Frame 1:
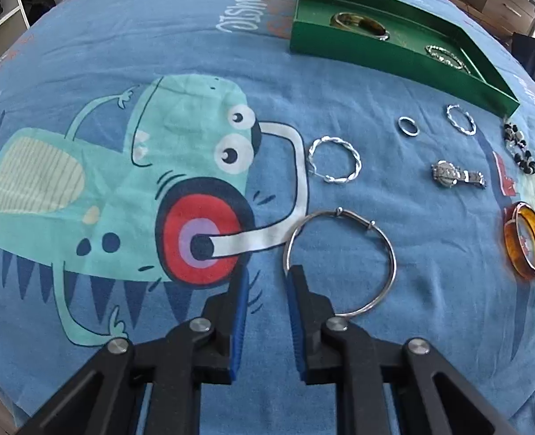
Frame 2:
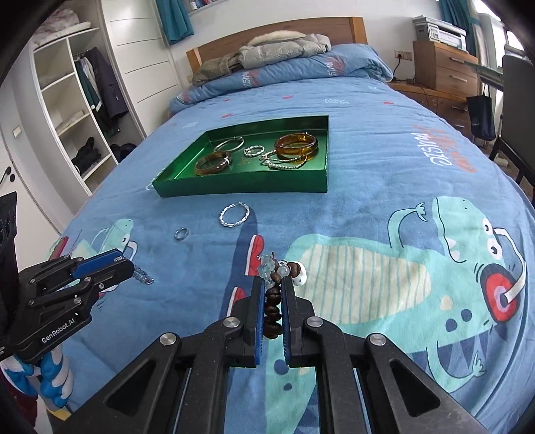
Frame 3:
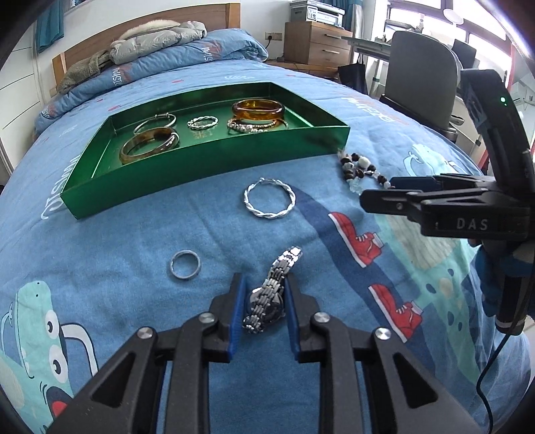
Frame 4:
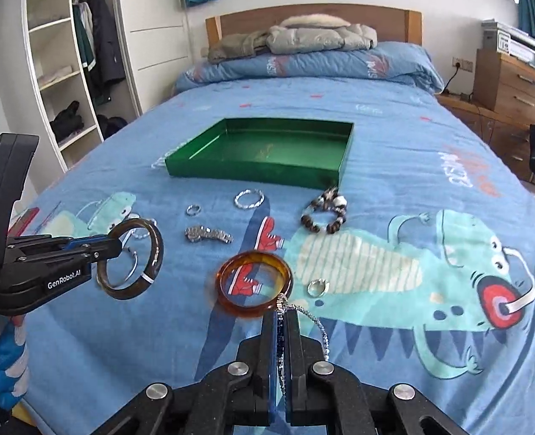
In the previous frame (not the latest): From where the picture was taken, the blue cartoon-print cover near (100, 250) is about 126 mm away.
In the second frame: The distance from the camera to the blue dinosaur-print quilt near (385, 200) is 224 mm.
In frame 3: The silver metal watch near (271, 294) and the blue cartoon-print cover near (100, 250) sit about 138 mm from each other.
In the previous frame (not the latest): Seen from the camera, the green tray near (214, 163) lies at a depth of 169 mm.
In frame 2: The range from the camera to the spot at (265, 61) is 992 mm.
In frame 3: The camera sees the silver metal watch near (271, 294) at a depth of 112 mm.
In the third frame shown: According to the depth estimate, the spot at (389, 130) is 281 mm from the camera.
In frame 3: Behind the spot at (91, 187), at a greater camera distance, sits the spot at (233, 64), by 655 mm.
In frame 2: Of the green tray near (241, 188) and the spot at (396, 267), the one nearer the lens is the spot at (396, 267).
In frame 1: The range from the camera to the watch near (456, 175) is 182 mm.
